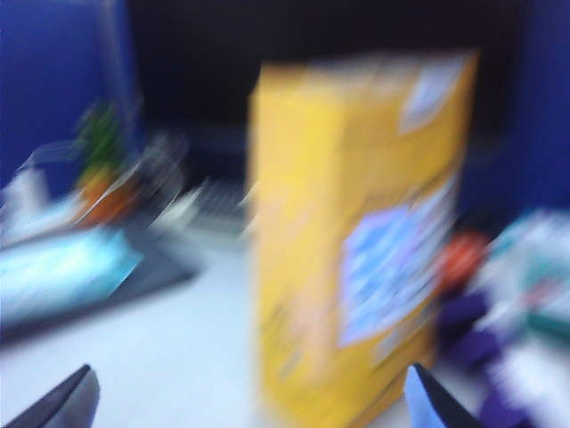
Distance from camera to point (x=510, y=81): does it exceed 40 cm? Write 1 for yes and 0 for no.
1

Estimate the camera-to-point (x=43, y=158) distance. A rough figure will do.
83 cm

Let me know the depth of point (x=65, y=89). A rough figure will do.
84 cm

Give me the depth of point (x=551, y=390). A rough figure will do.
31 cm

